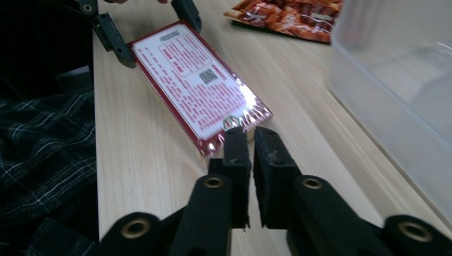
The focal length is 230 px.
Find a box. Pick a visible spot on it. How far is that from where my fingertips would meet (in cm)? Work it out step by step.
Where the fingertips would meet: at (244, 141), depth ≈ 11.2 cm
Box: at (196, 86), depth ≈ 17.6 cm
Ahead = object depth - fingertip depth = 17.6 - 11.2 = 6.4 cm
Right of the fingertips ≈ -3.1 cm
Down from the fingertips ≈ -3.8 cm
Total distance = √(ahead² + right² + down²) = √(6.4² + (-3.1)² + (-3.8)²) = 8.1 cm
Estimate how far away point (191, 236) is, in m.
0.047
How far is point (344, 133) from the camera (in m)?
0.182
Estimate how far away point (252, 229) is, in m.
0.149
